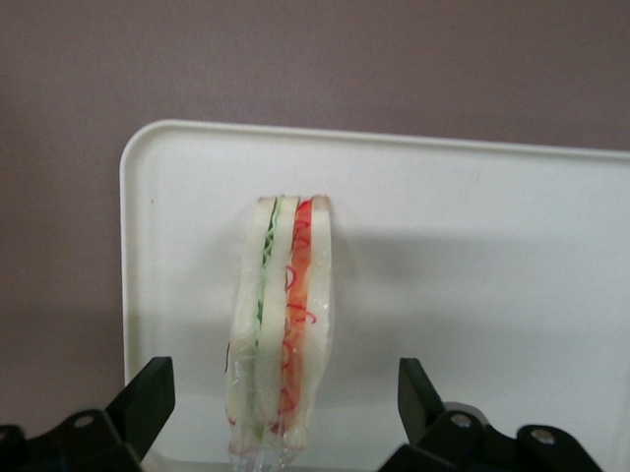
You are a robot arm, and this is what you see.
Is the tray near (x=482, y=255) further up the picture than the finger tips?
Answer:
yes
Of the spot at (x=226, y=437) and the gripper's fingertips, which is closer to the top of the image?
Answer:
the gripper's fingertips
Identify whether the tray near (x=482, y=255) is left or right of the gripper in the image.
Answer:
right
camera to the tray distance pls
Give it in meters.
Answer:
0.261
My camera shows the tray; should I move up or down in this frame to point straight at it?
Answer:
up
